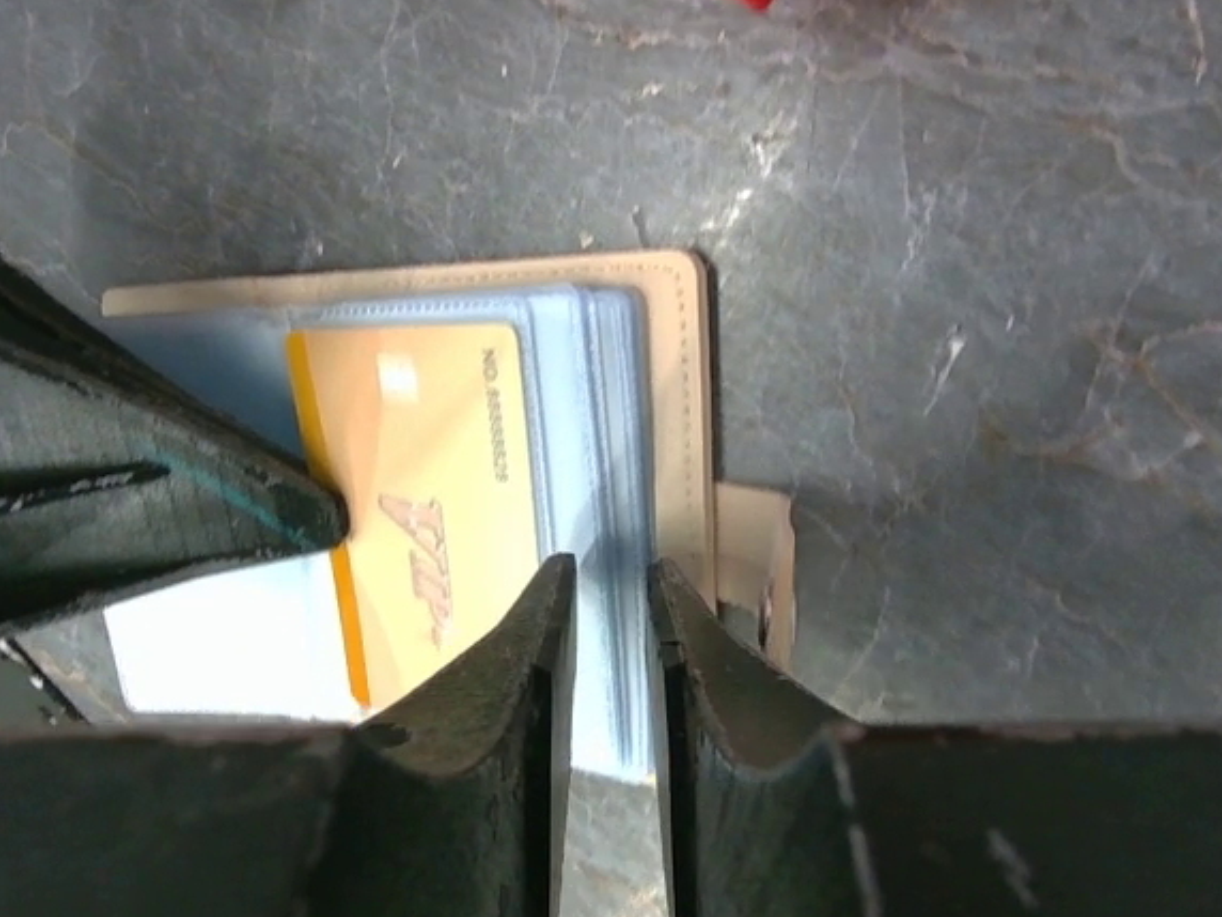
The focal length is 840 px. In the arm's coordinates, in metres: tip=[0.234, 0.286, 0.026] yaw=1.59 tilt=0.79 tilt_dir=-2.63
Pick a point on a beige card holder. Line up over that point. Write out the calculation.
Beige card holder: pixel (731, 533)
Where the gripper would land: (619, 568)
Gap right in the picture ≈ 0.019 m
Gap up in the picture ≈ 0.008 m
Picture right, in the arm's axes = (cos(yaw), sin(yaw)) = (cos(1.59), sin(1.59)) = (-0.019, 1.000)
Picture up, in the arm's axes = (-sin(yaw), cos(yaw)) = (-1.000, -0.019)
Move = gap right · picture right + gap up · picture up = 0.019 · (-0.019, 1.000) + 0.008 · (-1.000, -0.019) = (-0.008, 0.019) m
New position = tip + move = (0.234, 0.286) + (-0.008, 0.019) = (0.226, 0.305) m
Length of the move = √((-0.008)² + 0.019²) = 0.021 m
Lined up to begin with (within 0.02 m)? 0.021 ≥ 0.02, so no
